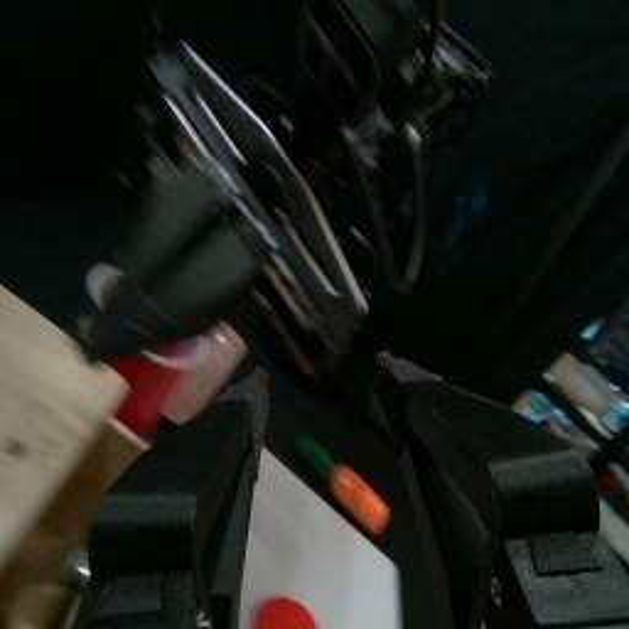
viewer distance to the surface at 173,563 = 6.9 cm
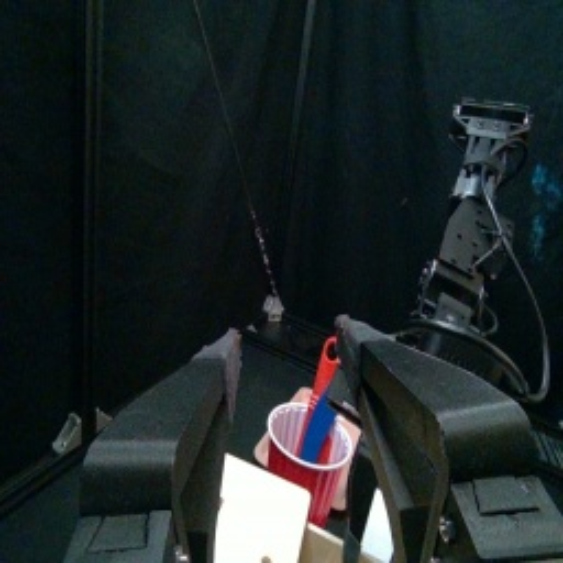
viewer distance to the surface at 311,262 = 79.4 cm
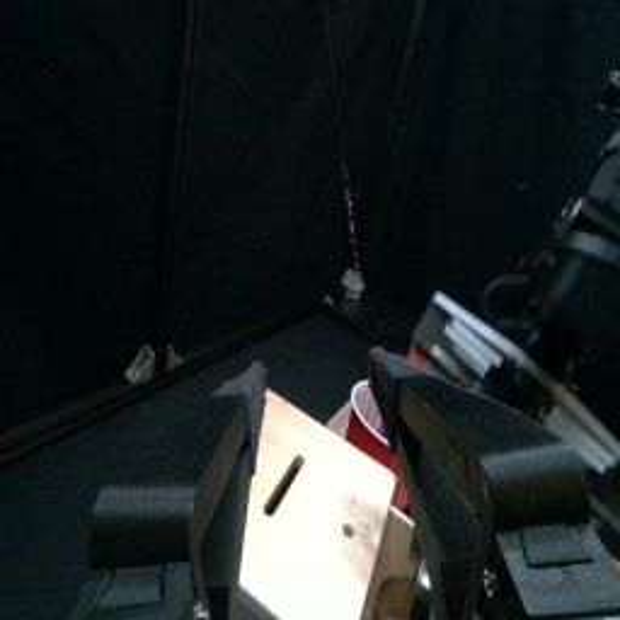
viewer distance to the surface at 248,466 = 11.9 cm
